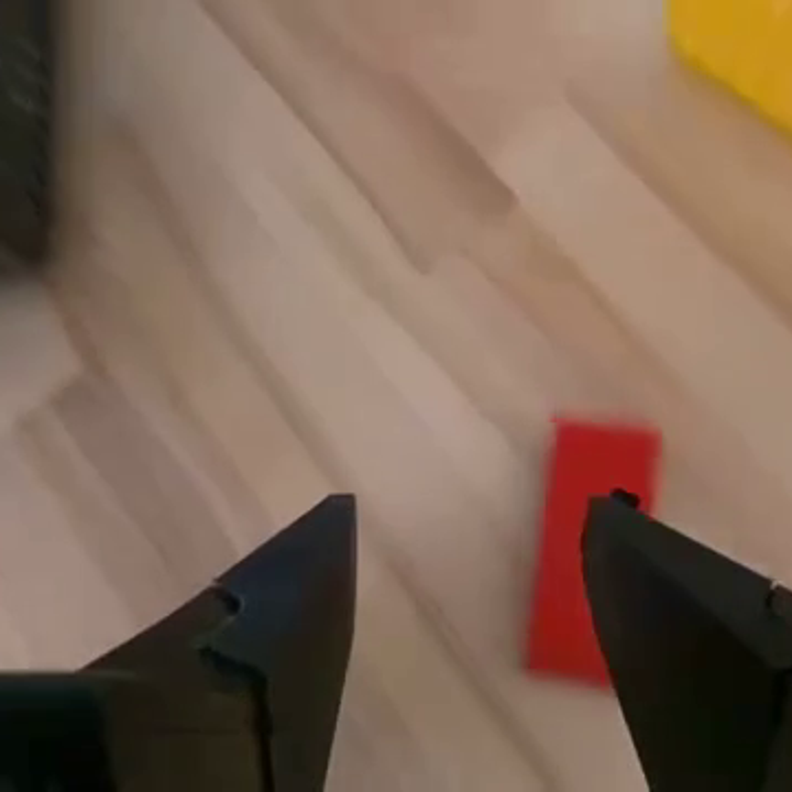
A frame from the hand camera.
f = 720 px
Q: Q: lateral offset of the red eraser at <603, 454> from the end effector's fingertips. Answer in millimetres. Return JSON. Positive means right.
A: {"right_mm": 26}
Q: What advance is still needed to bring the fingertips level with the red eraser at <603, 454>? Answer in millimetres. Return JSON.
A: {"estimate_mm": 28}
